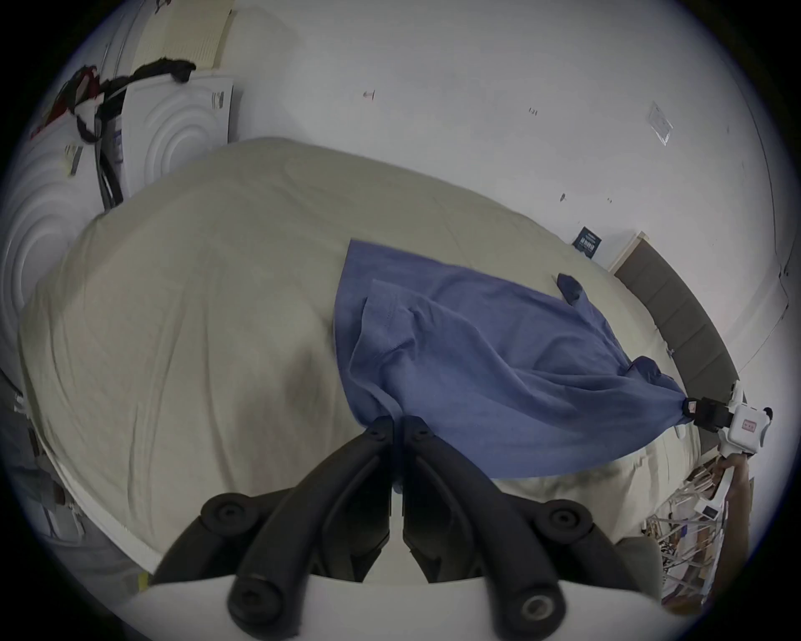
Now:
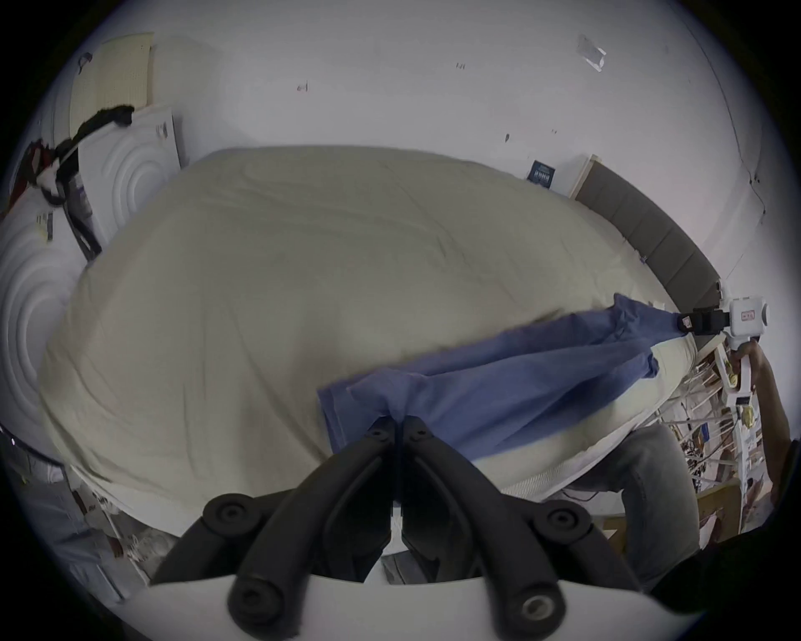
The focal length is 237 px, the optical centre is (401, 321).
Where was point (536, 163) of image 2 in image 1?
[584, 230]
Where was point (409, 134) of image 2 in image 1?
[465, 171]
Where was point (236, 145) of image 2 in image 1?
[289, 136]
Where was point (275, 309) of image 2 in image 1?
[260, 357]
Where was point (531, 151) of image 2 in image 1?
[582, 217]
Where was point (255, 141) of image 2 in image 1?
[308, 137]
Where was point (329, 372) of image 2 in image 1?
[308, 466]
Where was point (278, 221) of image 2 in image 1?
[300, 235]
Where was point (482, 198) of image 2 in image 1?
[531, 261]
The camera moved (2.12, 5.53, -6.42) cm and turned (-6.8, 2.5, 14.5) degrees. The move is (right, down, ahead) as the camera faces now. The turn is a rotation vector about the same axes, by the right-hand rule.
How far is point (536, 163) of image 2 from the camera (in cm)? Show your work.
Same point in image 1: (584, 230)
Lens distortion: too large to triangulate
Depth: about 99.0 cm
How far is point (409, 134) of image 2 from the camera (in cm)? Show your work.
Same point in image 1: (465, 171)
Lens distortion: too large to triangulate
Depth: about 84.9 cm
